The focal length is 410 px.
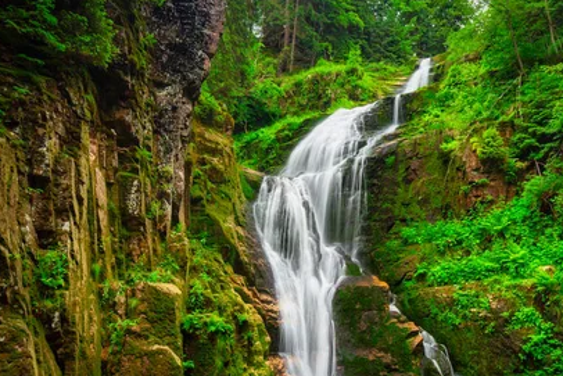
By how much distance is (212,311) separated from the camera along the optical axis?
8.83 metres

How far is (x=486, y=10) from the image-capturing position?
47.1 feet

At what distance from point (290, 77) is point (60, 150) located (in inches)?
880

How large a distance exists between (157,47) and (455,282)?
10110 mm

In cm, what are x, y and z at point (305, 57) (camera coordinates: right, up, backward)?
(193, 1005, -3103)

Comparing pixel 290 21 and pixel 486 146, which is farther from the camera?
pixel 290 21

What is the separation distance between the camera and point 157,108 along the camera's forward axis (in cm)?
1042

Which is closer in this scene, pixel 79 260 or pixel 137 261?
pixel 79 260

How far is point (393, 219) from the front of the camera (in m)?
14.6

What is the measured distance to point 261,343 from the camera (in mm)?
9897

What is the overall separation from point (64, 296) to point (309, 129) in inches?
691

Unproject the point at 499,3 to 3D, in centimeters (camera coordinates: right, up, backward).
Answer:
(753, 635, -1340)

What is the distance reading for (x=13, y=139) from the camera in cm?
560

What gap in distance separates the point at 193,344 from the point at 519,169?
34.8ft

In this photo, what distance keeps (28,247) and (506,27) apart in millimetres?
16030

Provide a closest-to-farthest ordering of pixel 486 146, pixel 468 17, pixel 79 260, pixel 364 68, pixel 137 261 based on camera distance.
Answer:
pixel 79 260, pixel 137 261, pixel 486 146, pixel 468 17, pixel 364 68

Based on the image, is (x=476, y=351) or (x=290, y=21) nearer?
(x=476, y=351)

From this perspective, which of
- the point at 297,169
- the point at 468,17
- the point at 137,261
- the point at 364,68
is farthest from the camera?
the point at 364,68

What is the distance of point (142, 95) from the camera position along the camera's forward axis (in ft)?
31.5

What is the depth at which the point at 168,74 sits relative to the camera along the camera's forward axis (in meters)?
10.7

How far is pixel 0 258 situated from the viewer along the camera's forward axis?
184 inches

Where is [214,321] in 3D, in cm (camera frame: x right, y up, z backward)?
(-128, -257, -808)

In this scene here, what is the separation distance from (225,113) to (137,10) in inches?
251
